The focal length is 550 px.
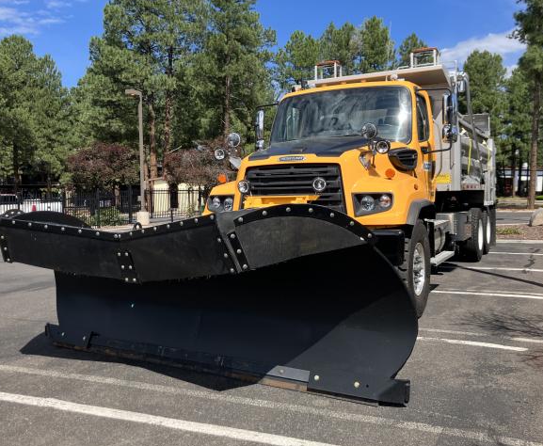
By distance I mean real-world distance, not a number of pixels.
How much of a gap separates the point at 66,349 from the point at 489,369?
13.0ft

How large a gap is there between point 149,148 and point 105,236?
141 ft

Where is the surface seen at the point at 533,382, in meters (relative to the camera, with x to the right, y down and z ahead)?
(2.11, 1.29, 4.45)

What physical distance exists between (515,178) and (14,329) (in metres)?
71.0

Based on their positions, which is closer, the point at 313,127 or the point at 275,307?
the point at 275,307

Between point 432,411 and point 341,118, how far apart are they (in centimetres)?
406

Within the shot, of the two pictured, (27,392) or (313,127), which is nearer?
(27,392)

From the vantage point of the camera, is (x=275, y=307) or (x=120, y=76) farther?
(x=120, y=76)

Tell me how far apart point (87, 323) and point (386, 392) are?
2.93m

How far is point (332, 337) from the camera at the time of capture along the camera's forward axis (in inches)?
160

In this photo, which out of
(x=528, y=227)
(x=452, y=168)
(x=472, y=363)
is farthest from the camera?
(x=528, y=227)

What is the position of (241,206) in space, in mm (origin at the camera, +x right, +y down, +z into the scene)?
(-332, -182, 6066)

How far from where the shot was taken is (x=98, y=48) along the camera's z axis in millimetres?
39376

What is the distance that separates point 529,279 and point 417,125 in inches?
161

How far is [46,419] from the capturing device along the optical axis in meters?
3.74

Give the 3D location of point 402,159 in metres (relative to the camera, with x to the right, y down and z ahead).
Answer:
(1.48, -0.72, 6.22)

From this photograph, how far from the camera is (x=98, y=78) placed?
36.9m

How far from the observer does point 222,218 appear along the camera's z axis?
348cm

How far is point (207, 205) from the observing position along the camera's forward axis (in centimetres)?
640

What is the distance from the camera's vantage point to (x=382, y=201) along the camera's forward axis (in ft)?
18.3

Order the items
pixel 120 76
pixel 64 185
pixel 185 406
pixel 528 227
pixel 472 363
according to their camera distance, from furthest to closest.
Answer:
pixel 64 185 > pixel 120 76 > pixel 528 227 > pixel 472 363 > pixel 185 406

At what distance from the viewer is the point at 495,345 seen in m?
5.48

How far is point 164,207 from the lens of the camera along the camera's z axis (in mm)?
36787
